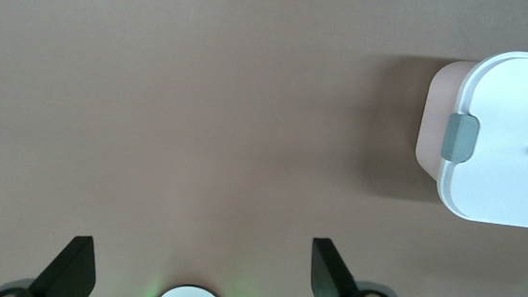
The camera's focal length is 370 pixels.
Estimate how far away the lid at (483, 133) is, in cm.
51.2
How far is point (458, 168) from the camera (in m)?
0.495
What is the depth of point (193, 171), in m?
0.670
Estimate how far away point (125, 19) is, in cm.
61.4
